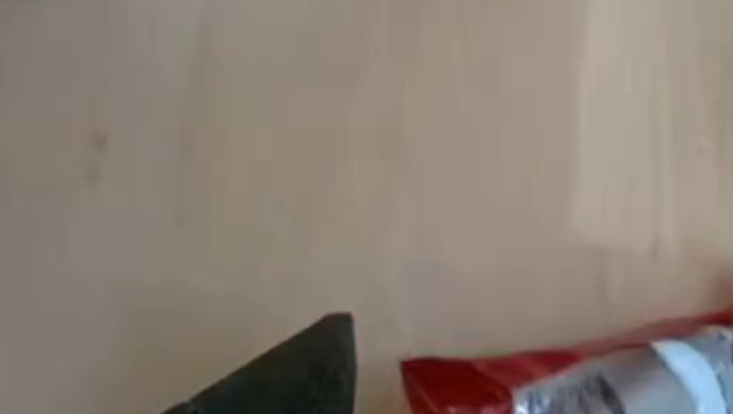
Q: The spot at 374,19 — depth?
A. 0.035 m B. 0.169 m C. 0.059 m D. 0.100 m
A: B.
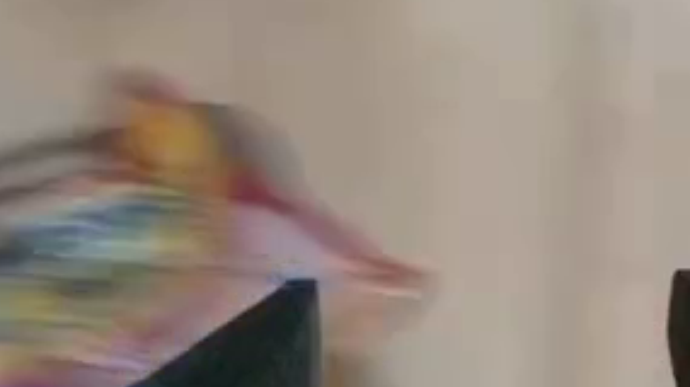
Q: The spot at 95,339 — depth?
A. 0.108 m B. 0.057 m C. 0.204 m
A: C.
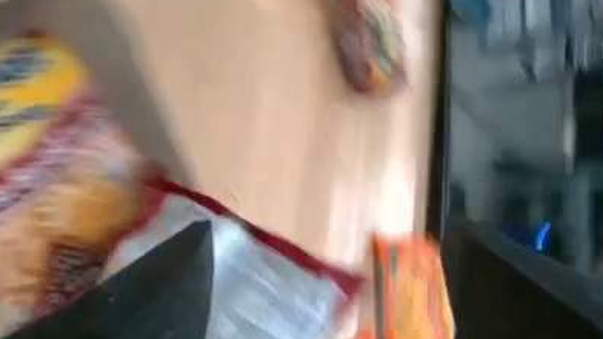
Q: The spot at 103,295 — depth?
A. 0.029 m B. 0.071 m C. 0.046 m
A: B.
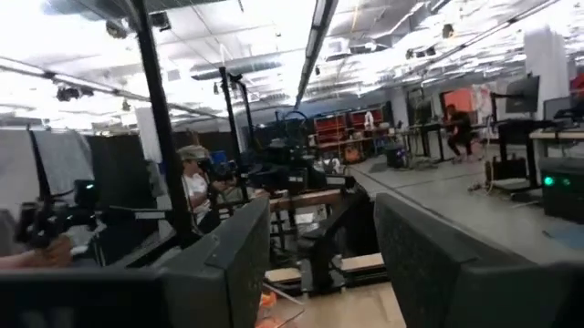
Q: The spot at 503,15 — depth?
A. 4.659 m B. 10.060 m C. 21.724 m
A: A.
